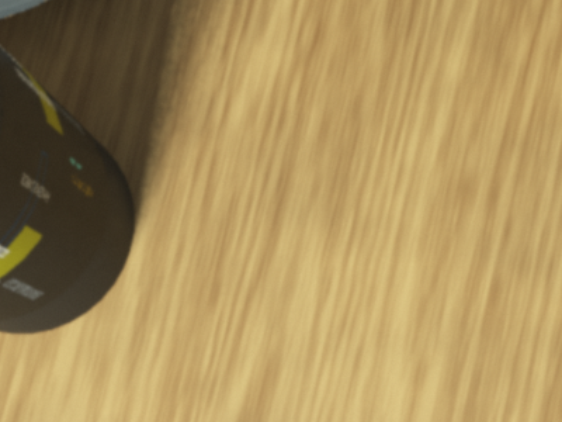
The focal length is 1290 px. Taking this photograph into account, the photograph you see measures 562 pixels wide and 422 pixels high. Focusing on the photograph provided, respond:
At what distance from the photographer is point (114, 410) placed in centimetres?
50.8

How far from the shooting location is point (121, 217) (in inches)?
19.79

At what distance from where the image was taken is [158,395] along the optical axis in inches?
19.97

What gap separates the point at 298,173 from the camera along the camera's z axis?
1.701 ft

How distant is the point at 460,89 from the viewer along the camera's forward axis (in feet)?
1.697

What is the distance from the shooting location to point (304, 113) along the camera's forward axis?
52.4 centimetres

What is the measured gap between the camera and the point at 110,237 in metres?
0.491

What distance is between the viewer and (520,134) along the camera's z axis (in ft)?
1.673

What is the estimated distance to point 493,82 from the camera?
516mm
